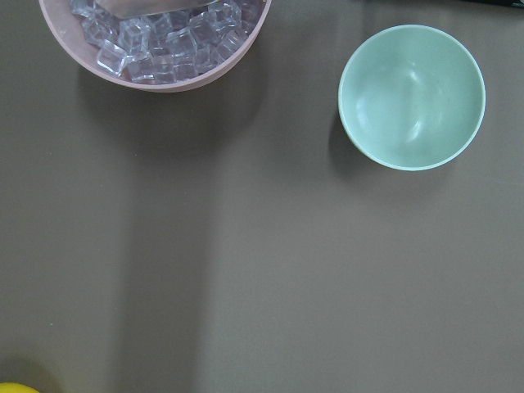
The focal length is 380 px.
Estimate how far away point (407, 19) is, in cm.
40.9
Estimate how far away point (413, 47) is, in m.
0.371
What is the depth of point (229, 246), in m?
0.406
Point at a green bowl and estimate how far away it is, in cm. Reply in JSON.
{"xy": [412, 92], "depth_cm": 39.8}
